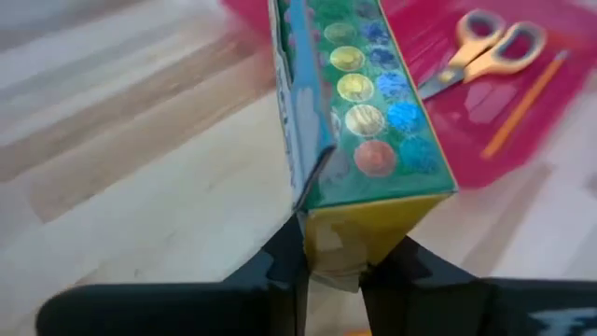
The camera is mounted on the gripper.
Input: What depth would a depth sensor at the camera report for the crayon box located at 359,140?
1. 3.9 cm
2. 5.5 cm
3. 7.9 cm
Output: 2. 5.5 cm
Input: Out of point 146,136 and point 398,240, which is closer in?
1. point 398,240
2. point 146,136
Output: 1. point 398,240
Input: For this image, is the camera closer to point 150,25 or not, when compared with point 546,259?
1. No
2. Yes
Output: 1. No
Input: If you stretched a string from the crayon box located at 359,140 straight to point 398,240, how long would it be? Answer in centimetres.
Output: 2.5 cm.
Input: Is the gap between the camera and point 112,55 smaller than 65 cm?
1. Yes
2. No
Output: 1. Yes
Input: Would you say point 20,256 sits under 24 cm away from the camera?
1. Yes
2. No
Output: 1. Yes
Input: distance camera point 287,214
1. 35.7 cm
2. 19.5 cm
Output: 2. 19.5 cm
